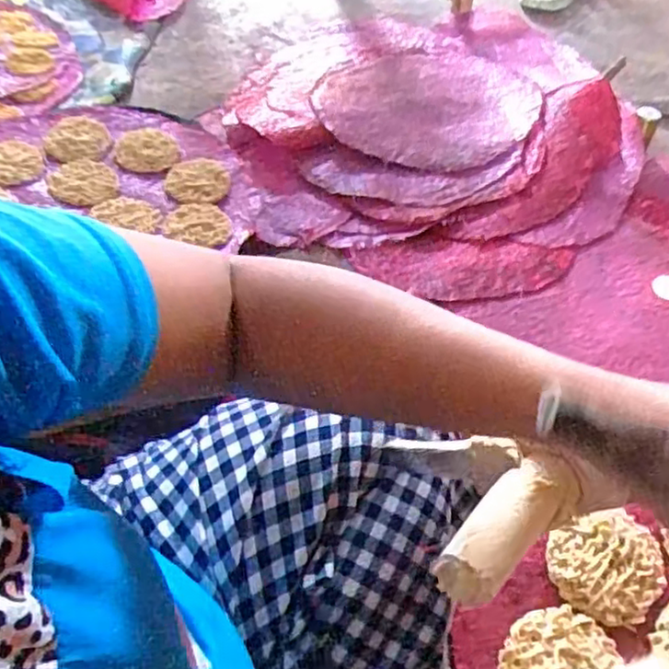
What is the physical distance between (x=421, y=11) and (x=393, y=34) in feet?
0.46

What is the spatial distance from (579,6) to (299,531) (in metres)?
1.32

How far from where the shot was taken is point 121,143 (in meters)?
0.85

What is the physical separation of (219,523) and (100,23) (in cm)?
104.5

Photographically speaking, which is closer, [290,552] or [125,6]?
[290,552]

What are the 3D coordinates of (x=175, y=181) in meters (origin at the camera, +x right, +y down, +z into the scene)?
(-0.193, -0.186, 0.835)

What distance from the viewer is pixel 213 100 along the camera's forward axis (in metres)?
1.17

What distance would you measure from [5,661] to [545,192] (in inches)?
35.06

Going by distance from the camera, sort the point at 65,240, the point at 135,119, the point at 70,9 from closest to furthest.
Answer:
the point at 65,240, the point at 135,119, the point at 70,9

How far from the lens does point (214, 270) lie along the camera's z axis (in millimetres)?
370

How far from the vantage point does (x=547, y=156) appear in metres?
1.00

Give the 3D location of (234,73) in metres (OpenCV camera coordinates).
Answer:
(-0.179, -0.469, 1.222)

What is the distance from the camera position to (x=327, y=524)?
51.0 cm

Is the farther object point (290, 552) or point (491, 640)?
point (290, 552)

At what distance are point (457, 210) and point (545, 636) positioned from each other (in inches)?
25.61

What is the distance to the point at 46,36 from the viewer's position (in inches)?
46.62

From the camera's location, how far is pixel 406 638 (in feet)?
1.66

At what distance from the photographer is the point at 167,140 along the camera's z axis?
866 mm

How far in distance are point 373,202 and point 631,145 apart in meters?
0.41

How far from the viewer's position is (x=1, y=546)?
0.24 metres

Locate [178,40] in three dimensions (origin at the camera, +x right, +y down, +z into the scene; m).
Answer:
(-0.281, -0.531, 1.231)

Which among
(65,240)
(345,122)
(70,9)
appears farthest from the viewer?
(70,9)

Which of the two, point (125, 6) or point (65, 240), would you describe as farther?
point (125, 6)
